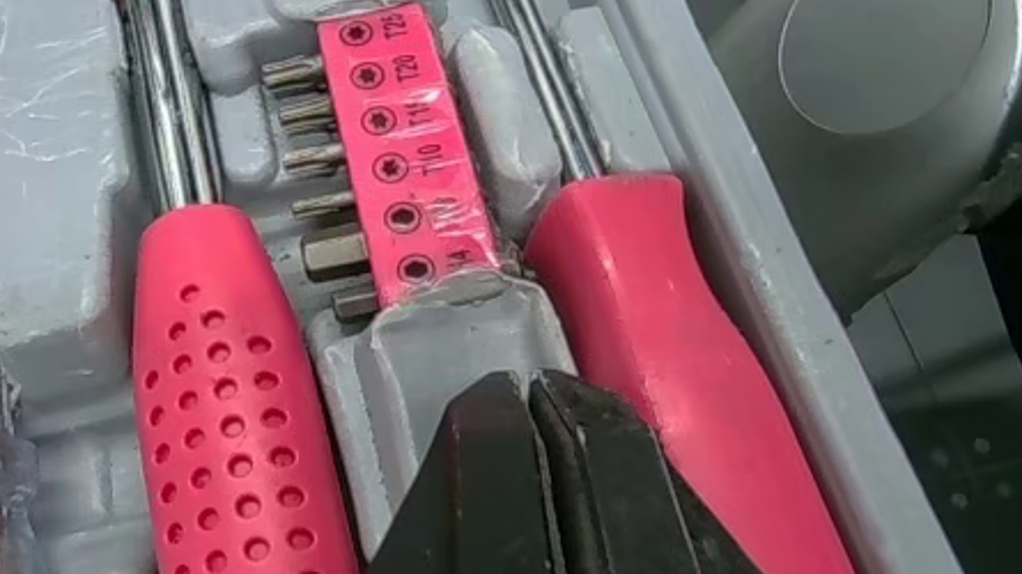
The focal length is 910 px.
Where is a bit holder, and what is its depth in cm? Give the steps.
Location: (375, 138)
Endpoints: (349, 166), (465, 138)
Size in the image = sqrt((465 - 349)^2 + (166 - 138)^2) = 119 px
True size: about 1.6 cm
Distance from the camera = focal length * true size / size in the image = 910 * 1.6 / 119 = 12.2 cm
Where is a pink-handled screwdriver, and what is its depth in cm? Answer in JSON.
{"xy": [674, 377], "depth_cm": 10.1}
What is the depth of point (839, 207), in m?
0.280
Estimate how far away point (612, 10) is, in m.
0.130
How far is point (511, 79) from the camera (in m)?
0.125
